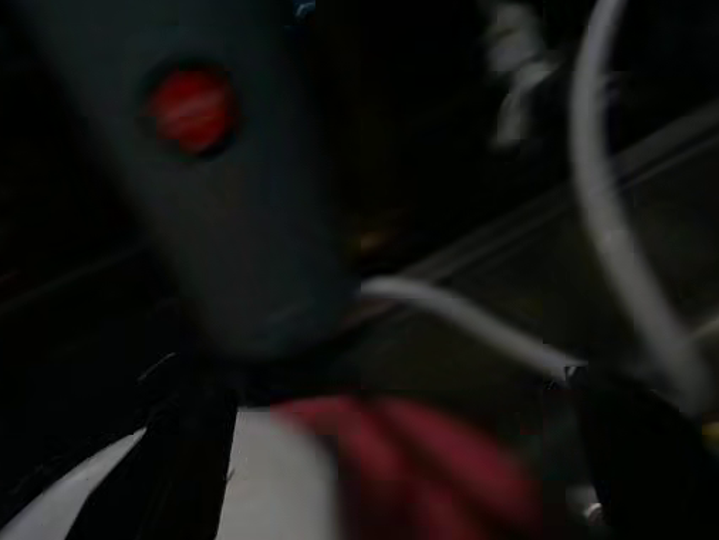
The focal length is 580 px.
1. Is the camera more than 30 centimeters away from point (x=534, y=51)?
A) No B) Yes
B
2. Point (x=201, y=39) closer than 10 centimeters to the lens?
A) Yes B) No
B
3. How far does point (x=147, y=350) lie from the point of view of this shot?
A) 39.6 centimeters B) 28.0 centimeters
A
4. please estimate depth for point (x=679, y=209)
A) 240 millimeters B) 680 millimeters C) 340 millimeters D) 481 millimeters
D
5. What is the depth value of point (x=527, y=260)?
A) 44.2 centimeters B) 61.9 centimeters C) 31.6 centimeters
A
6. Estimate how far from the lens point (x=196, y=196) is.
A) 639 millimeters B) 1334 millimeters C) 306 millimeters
C
